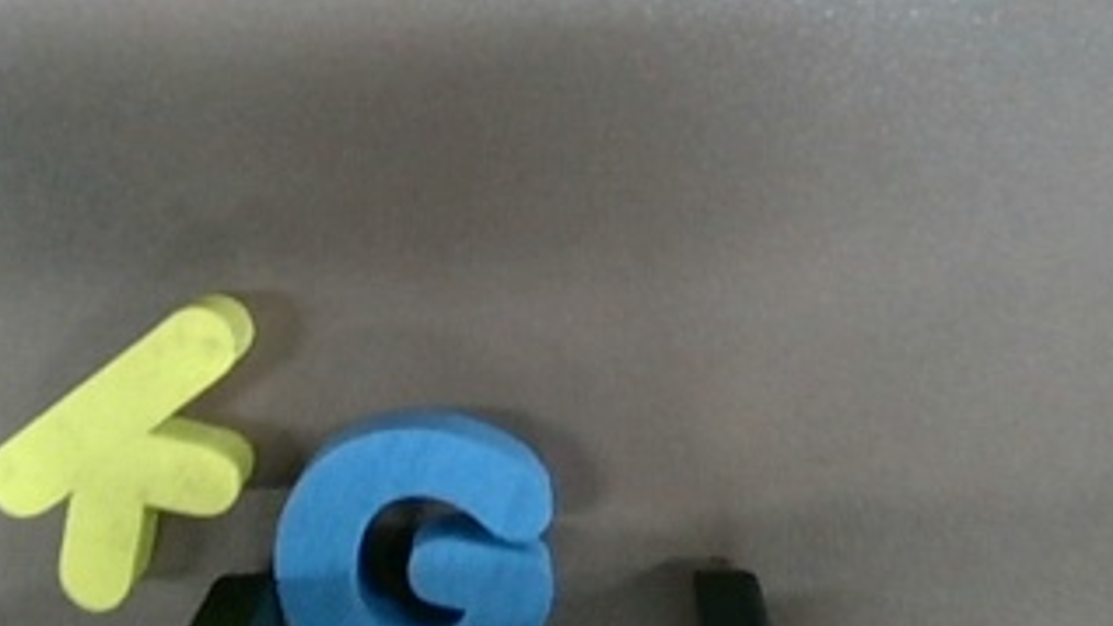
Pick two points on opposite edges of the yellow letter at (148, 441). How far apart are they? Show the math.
Real size ≈ 1.9 cm
Edge pixels: (95, 376), (207, 515)
Size in pixels = sqrt((207 - 95)^2 + (515 - 376)^2) = 179 px
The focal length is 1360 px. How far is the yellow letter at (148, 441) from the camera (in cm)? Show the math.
Depth = focal length * real size / size in pixels = 1360 * 1.9 / 179 = 14.4 cm
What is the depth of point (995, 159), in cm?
15.1
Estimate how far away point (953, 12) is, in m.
0.149
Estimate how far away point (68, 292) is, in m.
0.153
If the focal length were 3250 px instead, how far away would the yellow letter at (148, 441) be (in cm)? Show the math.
Depth = focal length * real size / size in pixels = 3250 * 1.9 / 179 = 34.5 cm
